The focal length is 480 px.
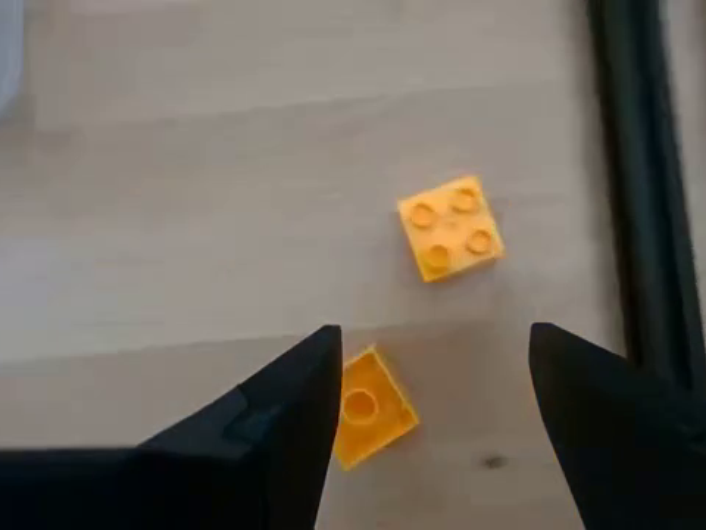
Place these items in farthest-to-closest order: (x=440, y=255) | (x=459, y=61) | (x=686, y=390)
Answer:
(x=459, y=61) > (x=440, y=255) > (x=686, y=390)

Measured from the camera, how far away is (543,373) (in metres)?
0.102

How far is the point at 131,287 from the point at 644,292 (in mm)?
207

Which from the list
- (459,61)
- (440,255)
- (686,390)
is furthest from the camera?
(459,61)

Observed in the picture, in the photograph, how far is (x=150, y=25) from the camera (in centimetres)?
21.4

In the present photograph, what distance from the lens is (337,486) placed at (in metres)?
0.196

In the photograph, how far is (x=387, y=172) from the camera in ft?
0.654

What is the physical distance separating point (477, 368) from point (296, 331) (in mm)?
76

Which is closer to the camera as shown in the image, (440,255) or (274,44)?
(440,255)

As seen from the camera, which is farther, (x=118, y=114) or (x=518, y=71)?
(x=118, y=114)

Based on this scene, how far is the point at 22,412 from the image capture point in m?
0.214

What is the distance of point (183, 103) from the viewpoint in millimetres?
212

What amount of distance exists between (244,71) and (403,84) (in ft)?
0.224

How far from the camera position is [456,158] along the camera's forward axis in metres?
0.196

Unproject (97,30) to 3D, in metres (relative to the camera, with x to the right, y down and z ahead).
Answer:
(-0.110, -0.102, 0.217)

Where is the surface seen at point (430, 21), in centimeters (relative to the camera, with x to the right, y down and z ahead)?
(3.3, -10.3, 20.0)

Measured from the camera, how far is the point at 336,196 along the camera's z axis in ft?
0.661

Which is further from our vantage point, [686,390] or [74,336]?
[74,336]

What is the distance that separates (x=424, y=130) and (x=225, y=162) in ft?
0.279

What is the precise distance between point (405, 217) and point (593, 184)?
81 mm

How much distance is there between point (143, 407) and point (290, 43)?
165mm

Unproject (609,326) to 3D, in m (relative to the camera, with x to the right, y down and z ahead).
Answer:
(0.105, 0.025, 0.185)

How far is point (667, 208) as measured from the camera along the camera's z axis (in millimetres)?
165
